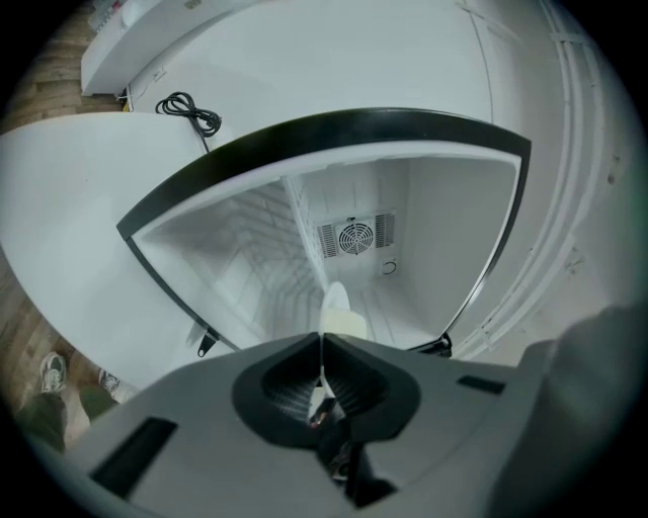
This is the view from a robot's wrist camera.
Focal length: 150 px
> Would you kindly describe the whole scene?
A gripper is held in front of an open, white-lined compartment with a dark rim, which looks like a small fridge and has a round fan grille at the back. It stands on a white surface with a coiled black cable nearby. Wooden flooring and part of a person's legs and shoe can be seen at the left.
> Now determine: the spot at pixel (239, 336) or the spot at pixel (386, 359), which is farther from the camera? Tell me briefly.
The spot at pixel (239, 336) is the farther one.
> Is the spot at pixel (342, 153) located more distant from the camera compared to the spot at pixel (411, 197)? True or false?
false
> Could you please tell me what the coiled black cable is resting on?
The coiled black cable is resting on a white tabletop.
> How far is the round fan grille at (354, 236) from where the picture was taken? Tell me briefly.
About 33.7 cm from the camera.
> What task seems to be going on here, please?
Possibly reaching into an open appliance
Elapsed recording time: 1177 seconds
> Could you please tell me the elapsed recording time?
The elapsed recording time is 1177 seconds.
